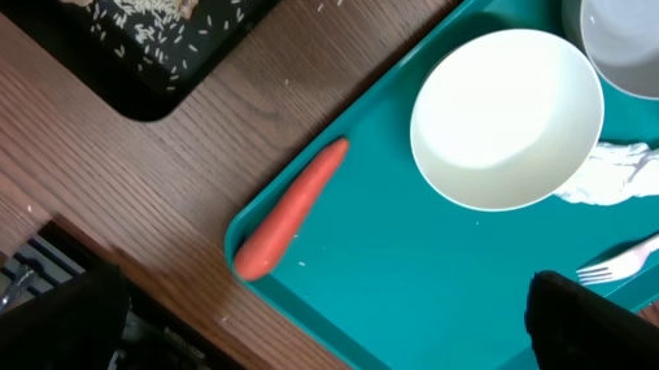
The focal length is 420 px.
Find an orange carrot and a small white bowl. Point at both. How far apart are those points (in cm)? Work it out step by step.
Orange carrot: at (262, 251), depth ≈ 31.6 cm
Small white bowl: at (506, 118), depth ≈ 30.1 cm
Difference across the image ≈ 20.2 cm
Depth difference = 31.6 - 30.1 = 1.5 cm
Straight-line distance = √(difference across the image² + depth difference²) = √(20.2² + 1.5²) = 20.3 cm
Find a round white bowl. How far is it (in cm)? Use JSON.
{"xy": [654, 18], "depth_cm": 28.0}
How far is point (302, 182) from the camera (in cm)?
30.8
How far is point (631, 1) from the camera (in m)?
0.276
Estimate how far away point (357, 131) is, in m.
0.313
